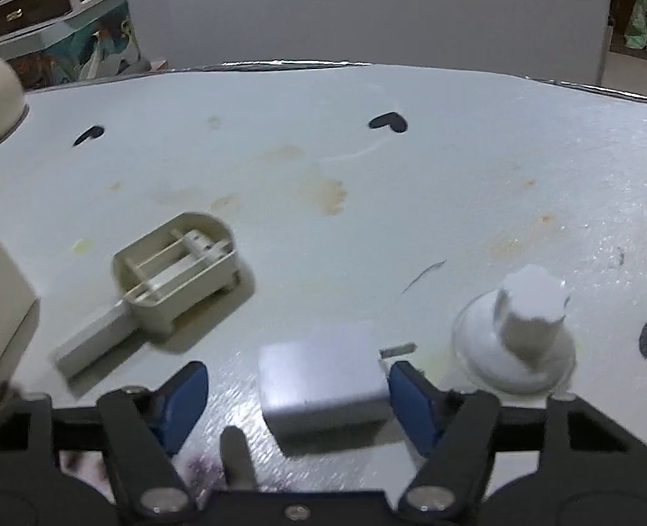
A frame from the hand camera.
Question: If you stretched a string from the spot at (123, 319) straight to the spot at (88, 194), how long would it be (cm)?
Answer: ~13.9 centimeters

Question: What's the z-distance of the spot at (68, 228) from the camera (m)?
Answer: 0.259 meters from the camera.

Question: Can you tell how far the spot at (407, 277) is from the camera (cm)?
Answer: Approximately 20.8 centimeters.

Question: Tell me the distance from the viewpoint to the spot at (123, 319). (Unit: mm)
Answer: 188 millimeters from the camera.

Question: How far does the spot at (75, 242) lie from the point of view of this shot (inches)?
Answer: The depth is 9.8 inches.

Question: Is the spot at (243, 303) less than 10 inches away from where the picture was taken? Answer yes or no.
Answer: yes

